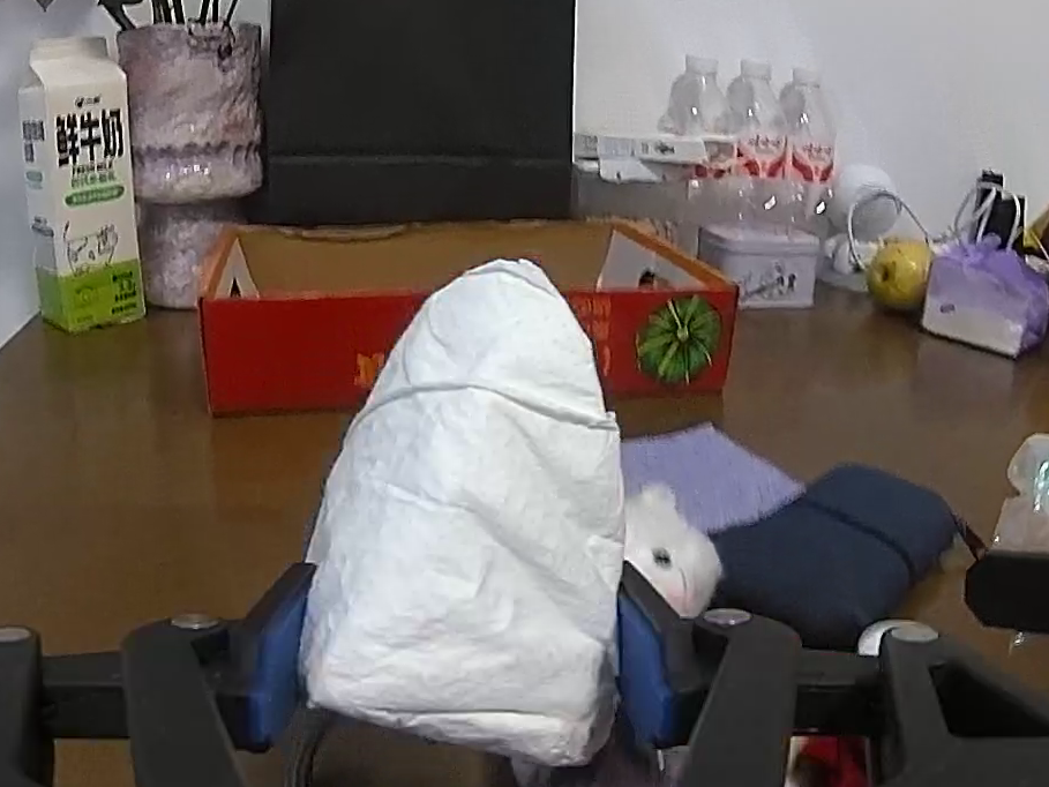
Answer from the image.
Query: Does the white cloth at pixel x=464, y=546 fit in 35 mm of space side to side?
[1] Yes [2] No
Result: [2]
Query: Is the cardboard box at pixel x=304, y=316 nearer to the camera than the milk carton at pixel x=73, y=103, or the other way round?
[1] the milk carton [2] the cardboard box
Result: [2]
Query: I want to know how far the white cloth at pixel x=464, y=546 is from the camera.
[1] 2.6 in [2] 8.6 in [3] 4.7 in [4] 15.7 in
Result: [3]
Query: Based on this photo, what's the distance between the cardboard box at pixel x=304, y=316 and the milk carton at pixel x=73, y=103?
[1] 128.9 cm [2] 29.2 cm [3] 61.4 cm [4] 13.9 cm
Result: [2]
